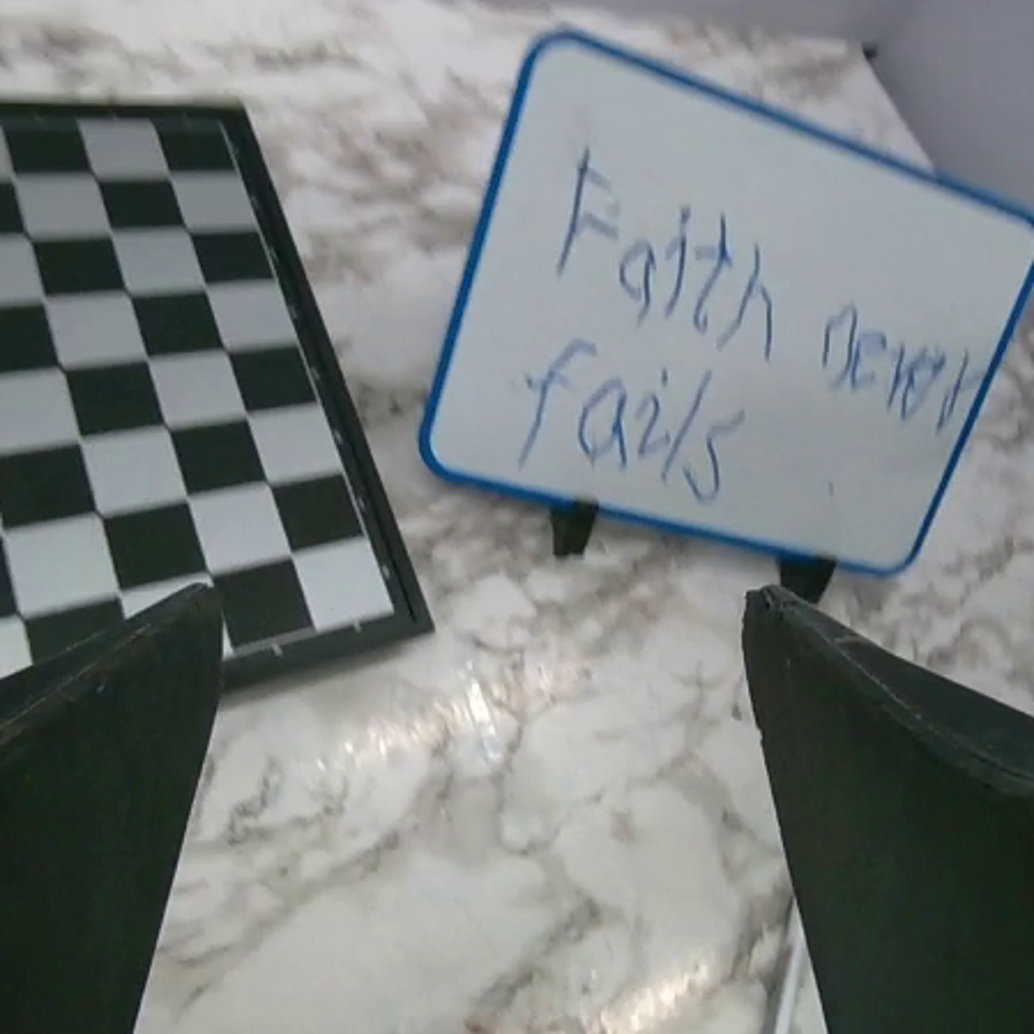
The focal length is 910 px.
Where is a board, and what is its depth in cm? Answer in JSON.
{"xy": [65, 401], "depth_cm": 38.5}
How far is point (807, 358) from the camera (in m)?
0.465
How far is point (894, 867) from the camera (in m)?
0.089
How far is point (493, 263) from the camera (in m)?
0.415
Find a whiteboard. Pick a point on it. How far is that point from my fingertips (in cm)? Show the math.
Where the fingertips would meet: pixel (485, 606), depth: about 14.9 cm
Whiteboard: pixel (731, 330), depth: about 45.1 cm
Ahead = object depth - fingertip depth = 45.1 - 14.9 = 30.2 cm
Right of the fingertips: about 11.0 cm
Down from the fingertips: about -10.0 cm
Straight-line distance = sqrt(ahead^2 + right^2 + down^2) = sqrt(30.2^2 + 11.0^2 + (-10.0)^2) = 33.7 cm
